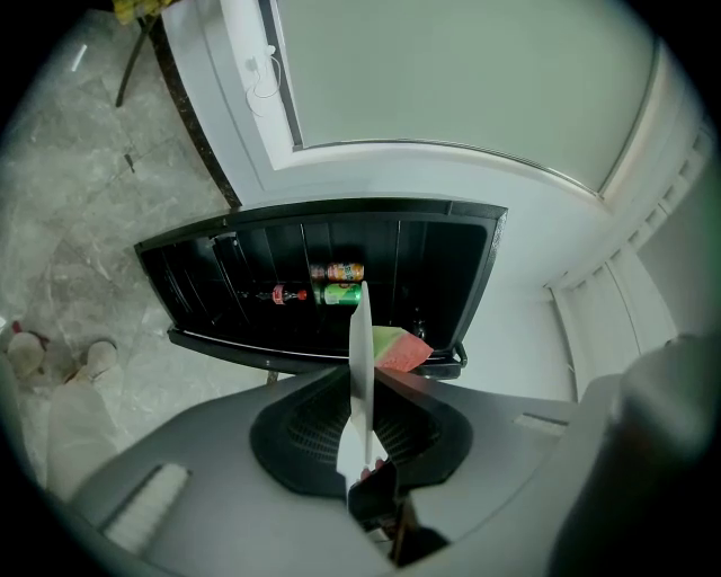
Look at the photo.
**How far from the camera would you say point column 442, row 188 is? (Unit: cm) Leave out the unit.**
64.6

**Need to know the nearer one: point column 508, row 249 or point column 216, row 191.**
point column 216, row 191

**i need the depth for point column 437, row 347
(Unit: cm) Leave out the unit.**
40.0

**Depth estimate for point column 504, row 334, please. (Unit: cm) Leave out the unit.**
114.1

